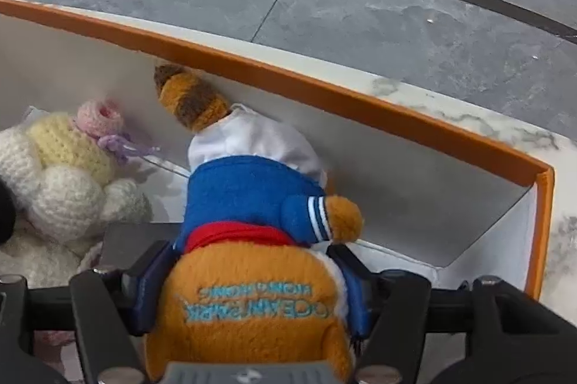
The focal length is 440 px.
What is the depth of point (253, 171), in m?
0.123
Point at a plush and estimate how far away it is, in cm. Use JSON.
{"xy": [247, 293], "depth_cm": 9.5}
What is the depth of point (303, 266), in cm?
10.1
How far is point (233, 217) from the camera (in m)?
0.114
